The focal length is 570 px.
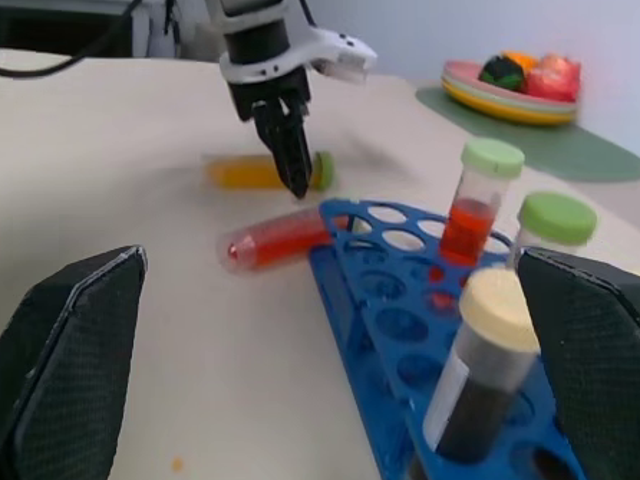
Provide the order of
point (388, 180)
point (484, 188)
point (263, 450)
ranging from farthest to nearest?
point (388, 180), point (484, 188), point (263, 450)

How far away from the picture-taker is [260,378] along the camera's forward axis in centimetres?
29.9

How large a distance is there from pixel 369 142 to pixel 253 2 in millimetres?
268

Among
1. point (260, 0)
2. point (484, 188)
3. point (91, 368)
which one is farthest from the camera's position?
point (260, 0)

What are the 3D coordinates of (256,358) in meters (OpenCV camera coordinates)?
(-0.035, 0.065, 0.312)

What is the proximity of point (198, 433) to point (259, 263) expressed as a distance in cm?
14.1

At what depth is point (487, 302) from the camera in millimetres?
196

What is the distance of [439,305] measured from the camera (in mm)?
316

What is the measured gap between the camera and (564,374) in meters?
0.088

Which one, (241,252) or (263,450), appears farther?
(241,252)

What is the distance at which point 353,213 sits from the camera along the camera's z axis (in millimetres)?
385

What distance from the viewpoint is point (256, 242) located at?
37.5 centimetres

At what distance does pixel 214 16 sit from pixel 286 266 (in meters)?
0.186

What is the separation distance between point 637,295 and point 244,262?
0.312m

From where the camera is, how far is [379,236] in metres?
0.366

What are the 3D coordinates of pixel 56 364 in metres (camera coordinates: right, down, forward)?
(-0.030, 0.014, 0.063)

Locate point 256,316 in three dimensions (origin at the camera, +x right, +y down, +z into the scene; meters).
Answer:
(-0.038, 0.046, 0.342)

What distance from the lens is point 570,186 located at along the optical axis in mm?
636

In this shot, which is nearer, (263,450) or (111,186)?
(263,450)

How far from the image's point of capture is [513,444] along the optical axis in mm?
235

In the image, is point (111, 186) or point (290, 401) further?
point (111, 186)

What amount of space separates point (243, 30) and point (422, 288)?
0.228 metres

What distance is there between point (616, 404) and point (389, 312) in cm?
22.5
